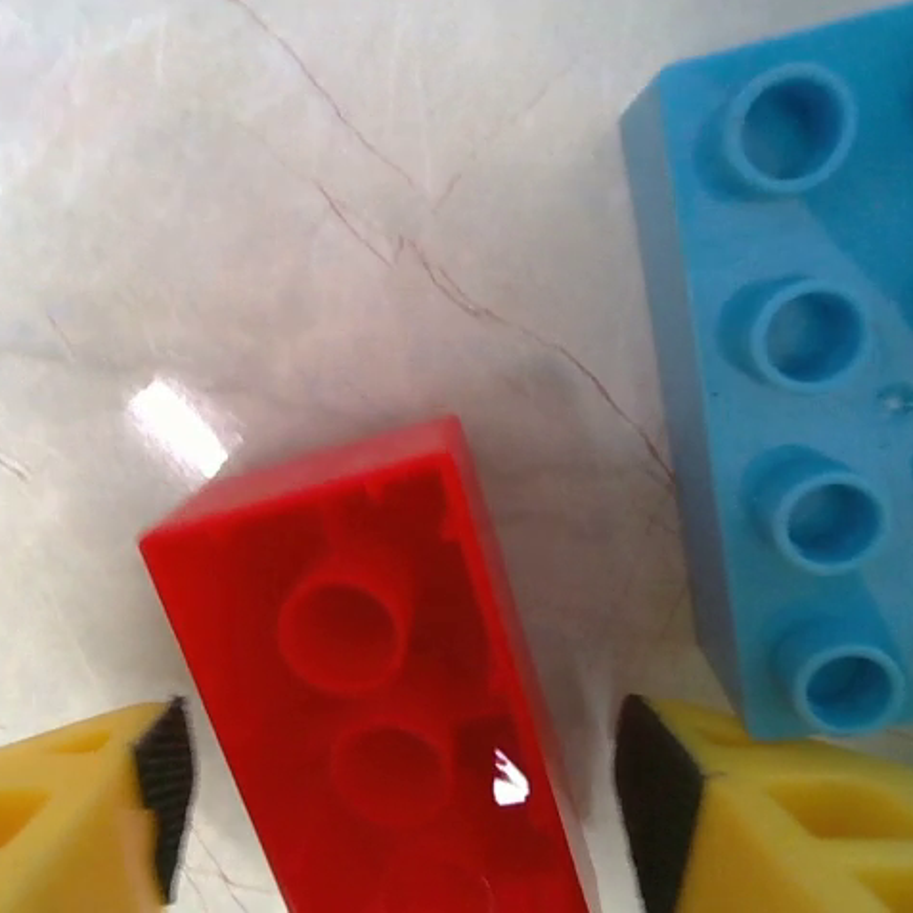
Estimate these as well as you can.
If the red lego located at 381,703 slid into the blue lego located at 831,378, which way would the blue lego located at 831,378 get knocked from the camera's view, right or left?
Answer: Right
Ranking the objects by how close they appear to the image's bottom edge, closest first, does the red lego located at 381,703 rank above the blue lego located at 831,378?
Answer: Yes
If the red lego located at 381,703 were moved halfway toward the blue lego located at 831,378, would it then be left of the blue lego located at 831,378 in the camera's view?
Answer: Yes
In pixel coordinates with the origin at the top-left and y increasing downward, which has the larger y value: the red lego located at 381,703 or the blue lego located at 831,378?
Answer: The red lego
